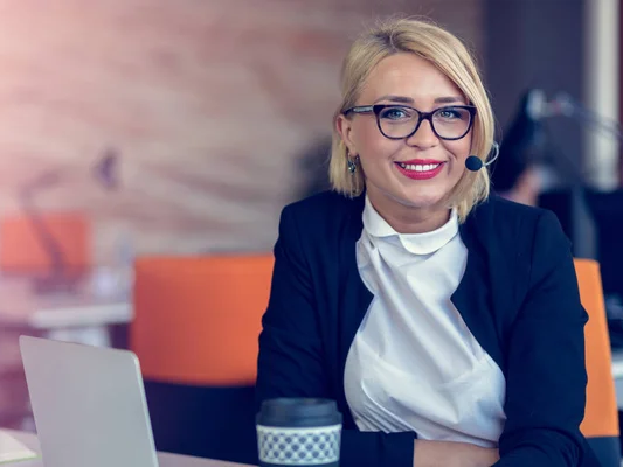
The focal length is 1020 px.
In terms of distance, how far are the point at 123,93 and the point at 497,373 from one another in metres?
4.50

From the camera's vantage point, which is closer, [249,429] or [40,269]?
[249,429]

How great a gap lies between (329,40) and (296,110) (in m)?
0.58

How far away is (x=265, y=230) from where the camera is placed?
21.3 feet

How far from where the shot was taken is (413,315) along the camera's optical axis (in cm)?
165

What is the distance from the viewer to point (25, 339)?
120cm

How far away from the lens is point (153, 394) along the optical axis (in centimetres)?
230

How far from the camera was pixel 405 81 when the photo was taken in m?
1.62

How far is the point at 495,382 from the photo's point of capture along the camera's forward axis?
1.58 meters

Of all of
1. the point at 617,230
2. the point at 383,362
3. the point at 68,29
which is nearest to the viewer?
the point at 383,362

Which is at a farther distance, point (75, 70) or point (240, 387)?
point (75, 70)

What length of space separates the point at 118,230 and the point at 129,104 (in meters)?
0.72

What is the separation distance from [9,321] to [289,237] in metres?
2.30

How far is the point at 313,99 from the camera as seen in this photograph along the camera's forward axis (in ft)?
21.9

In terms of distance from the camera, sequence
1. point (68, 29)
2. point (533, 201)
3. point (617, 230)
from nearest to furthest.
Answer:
point (617, 230) < point (533, 201) < point (68, 29)

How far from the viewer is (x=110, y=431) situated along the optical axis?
3.54 feet

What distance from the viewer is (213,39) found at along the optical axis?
619cm

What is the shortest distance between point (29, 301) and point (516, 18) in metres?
4.44

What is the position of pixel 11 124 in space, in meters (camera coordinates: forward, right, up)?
(5.29, -1.56, 0.57)

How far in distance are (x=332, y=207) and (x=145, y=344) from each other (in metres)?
0.73

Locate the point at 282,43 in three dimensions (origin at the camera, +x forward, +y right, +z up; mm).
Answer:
(6539, -187, 1214)

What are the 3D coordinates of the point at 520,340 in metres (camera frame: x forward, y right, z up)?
(1.56, 0.32, -0.16)

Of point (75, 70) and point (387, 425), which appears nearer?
point (387, 425)
